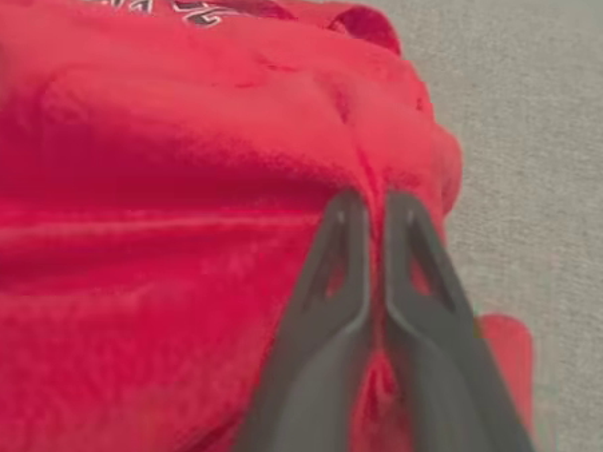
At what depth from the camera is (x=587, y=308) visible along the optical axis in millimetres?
211

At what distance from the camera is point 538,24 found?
29.6 centimetres

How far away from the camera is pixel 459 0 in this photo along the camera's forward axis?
11.79 inches

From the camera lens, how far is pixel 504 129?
0.827 ft

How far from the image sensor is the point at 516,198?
0.232 m

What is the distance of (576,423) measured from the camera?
0.625 feet

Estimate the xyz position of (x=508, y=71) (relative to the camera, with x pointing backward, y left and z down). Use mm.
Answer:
(-273, -90, -67)

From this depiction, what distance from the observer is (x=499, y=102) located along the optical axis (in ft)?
0.857

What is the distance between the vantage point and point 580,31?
0.975 feet

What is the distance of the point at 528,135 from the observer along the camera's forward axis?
0.826 ft
